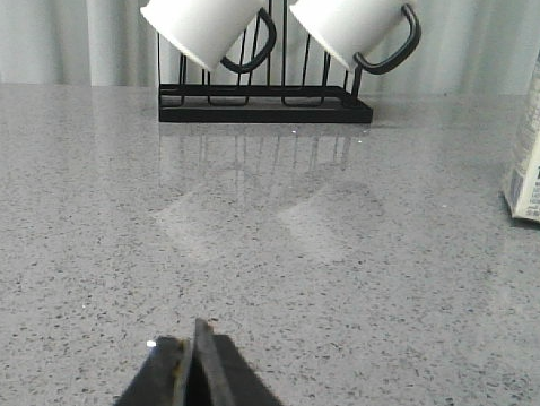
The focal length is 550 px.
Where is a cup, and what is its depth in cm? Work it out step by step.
Position in the image: (349, 26)
Edge pixels: (312, 36), (419, 36)
Apparent span = 419 - 312 = 107 px
True span ~ 9.5 cm
Depth = focal length * true span / apparent span = 550 * 9.5 / 107 = 48.8 cm
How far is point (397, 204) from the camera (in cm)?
38.8
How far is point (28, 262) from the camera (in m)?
0.304
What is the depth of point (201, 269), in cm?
29.9
